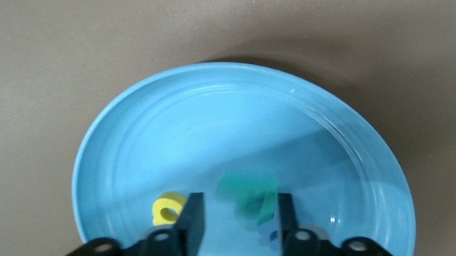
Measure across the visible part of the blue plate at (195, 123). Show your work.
Actual span ≈ 17.9 cm
Opposite edges: (72, 174), (400, 168)
Span in the image = √((400 - 72)² + (174 - 168)²) = 328 px
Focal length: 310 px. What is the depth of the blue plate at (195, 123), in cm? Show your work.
Distance from the camera = focal length · actual span / span in the image = 310 · 17.9 / 328 = 16.9 cm
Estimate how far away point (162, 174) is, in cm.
19.5
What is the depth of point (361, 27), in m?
0.162
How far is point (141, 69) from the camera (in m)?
0.184
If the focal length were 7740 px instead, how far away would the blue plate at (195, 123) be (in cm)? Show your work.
Distance from the camera = focal length · actual span / span in the image = 7740 · 17.9 / 328 = 422.4 cm
